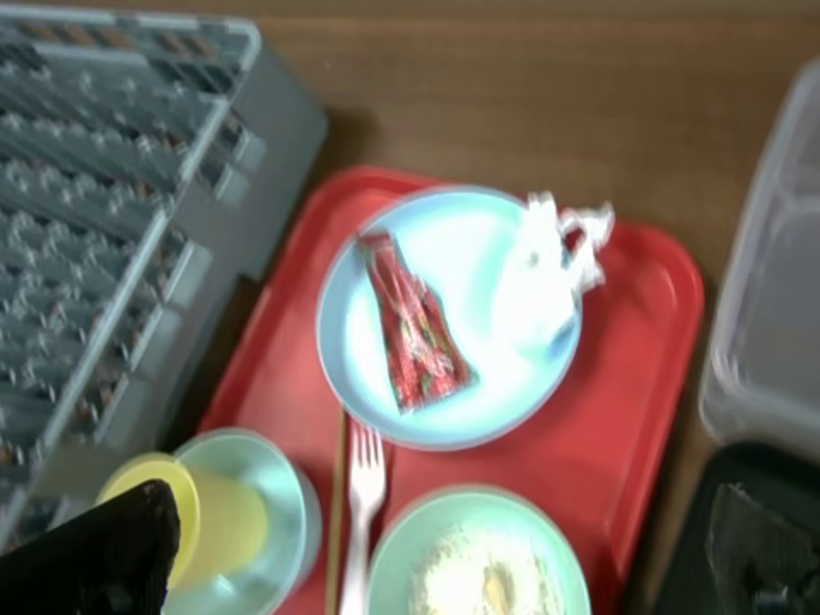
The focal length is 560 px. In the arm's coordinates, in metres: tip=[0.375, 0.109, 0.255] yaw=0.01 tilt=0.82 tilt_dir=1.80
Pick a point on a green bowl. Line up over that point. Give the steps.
Green bowl: at (475, 504)
Spot straight below the gripper: (538, 515)
Offset right in the image ~ -0.036 m
Offset up in the image ~ 0.005 m
Image right, in the arm's axes = (cos(yaw), sin(yaw)) = (cos(0.01), sin(0.01)) = (1.000, 0.010)
Image up, in the arm's axes = (-sin(yaw), cos(yaw)) = (-0.010, 1.000)
Move = offset right * image right + offset up * image up = -0.036 * (1.000, 0.010) + 0.005 * (-0.010, 1.000) = (-0.036, 0.005) m
New position = tip + move = (0.375, 0.109) + (-0.036, 0.005) = (0.339, 0.114) m
Distance to move = sqrt((-0.036)**2 + 0.005**2) = 0.036 m
Already lined up (within 0.02 m)? 0.036 >= 0.02, so no
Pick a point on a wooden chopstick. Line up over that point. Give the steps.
Wooden chopstick: at (342, 419)
Spot straight below the gripper: (538, 515)
Offset right in the image ~ -0.134 m
Offset up in the image ~ 0.062 m
Image right, in the arm's axes = (cos(yaw), sin(yaw)) = (cos(0.01), sin(0.01)) = (1.000, 0.010)
Image up, in the arm's axes = (-sin(yaw), cos(yaw)) = (-0.010, 1.000)
Move = offset right * image right + offset up * image up = -0.134 * (1.000, 0.010) + 0.062 * (-0.010, 1.000) = (-0.135, 0.061) m
New position = tip + move = (0.375, 0.109) + (-0.135, 0.061) = (0.240, 0.170) m
Distance to move = sqrt((-0.135)**2 + 0.061**2) = 0.148 m
Already lined up (within 0.02 m)? 0.148 >= 0.02, so no
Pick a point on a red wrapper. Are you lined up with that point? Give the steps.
Red wrapper: at (426, 366)
Spot straight below the gripper: (538, 515)
Offset right in the image ~ -0.073 m
Offset up in the image ~ 0.094 m
Image right, in the arm's axes = (cos(yaw), sin(yaw)) = (cos(0.01), sin(0.01)) = (1.000, 0.010)
Image up, in the arm's axes = (-sin(yaw), cos(yaw)) = (-0.010, 1.000)
Move = offset right * image right + offset up * image up = -0.073 * (1.000, 0.010) + 0.094 * (-0.010, 1.000) = (-0.074, 0.093) m
New position = tip + move = (0.375, 0.109) + (-0.074, 0.093) = (0.301, 0.202) m
Distance to move = sqrt((-0.074)**2 + 0.093**2) = 0.119 m
Lined up (within 0.02 m)? 0.119 >= 0.02, so no
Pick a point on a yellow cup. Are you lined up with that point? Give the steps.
Yellow cup: at (221, 506)
Spot straight below the gripper: (538, 515)
Offset right in the image ~ -0.182 m
Offset up in the image ~ 0.004 m
Image right, in the arm's axes = (cos(yaw), sin(yaw)) = (cos(0.01), sin(0.01)) = (1.000, 0.010)
Image up, in the arm's axes = (-sin(yaw), cos(yaw)) = (-0.010, 1.000)
Move = offset right * image right + offset up * image up = -0.182 * (1.000, 0.010) + 0.004 * (-0.010, 1.000) = (-0.182, 0.002) m
New position = tip + move = (0.375, 0.109) + (-0.182, 0.002) = (0.193, 0.111) m
Distance to move = sqrt((-0.182)**2 + 0.002**2) = 0.182 m
Lined up (within 0.02 m)? 0.182 >= 0.02, so no
